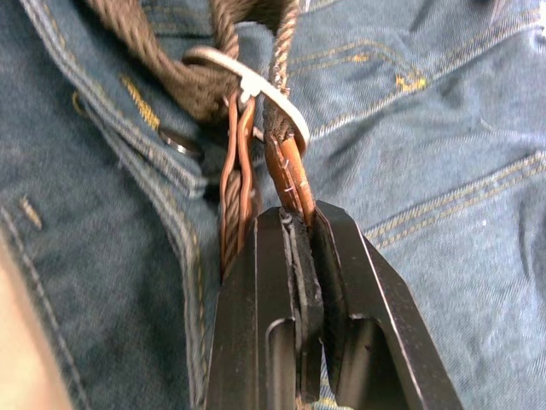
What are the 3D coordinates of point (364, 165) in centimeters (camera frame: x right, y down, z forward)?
(3.7, -1.5, 13.5)

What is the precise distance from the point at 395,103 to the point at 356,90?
2.1 cm

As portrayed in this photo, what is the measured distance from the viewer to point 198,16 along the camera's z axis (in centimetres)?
13.4

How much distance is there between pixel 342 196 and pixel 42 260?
100 mm

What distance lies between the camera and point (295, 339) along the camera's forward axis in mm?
59

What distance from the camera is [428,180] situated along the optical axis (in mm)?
145

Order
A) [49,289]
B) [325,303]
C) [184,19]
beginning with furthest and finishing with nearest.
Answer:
[184,19] > [49,289] > [325,303]

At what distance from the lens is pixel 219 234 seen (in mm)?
90

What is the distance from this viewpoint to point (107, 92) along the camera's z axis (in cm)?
10.1

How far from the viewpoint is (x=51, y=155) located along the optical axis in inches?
4.13

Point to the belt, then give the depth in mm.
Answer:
(287, 172), 87 mm

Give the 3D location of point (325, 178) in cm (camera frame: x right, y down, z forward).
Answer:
(2.0, -0.9, 13.2)

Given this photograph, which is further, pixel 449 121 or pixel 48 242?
pixel 449 121

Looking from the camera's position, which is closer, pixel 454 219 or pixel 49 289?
pixel 49 289

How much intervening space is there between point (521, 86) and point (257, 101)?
158mm

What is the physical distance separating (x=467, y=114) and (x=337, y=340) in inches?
5.92

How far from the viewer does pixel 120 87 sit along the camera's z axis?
10.3 cm

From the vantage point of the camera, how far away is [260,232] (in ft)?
0.24
